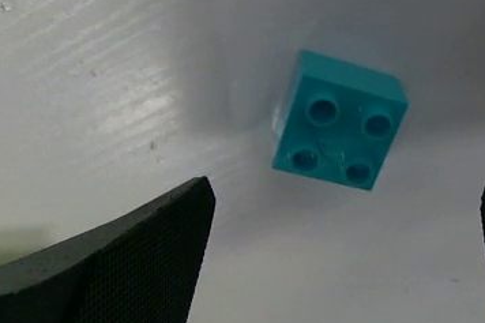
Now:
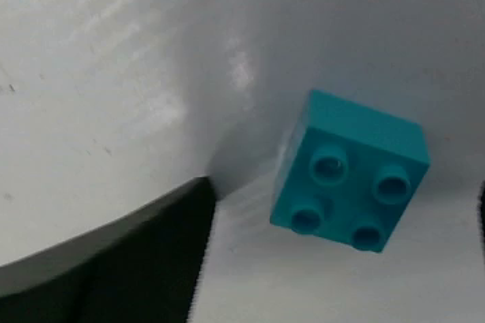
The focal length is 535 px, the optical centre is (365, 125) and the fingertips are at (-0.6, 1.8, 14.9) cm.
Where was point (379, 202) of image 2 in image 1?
[367, 139]
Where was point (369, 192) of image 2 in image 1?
[359, 130]
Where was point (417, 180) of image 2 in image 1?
[399, 118]
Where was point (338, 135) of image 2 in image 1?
[328, 82]
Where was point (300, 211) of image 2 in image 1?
[298, 153]
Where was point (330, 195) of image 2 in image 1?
[324, 136]
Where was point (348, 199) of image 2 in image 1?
[340, 138]
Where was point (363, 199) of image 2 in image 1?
[353, 137]
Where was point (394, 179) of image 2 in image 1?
[379, 117]
